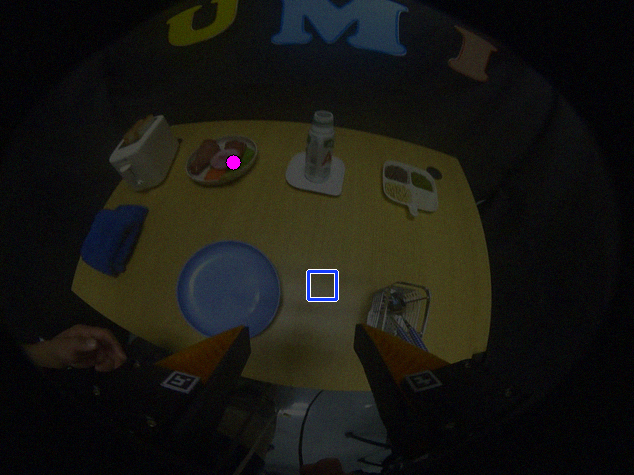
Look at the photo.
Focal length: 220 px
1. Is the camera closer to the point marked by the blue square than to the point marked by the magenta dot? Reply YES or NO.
YES
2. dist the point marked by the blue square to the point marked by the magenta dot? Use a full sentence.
Measured point to point, the point marked by the blue square and the point marked by the magenta dot are 15.6 inches apart.
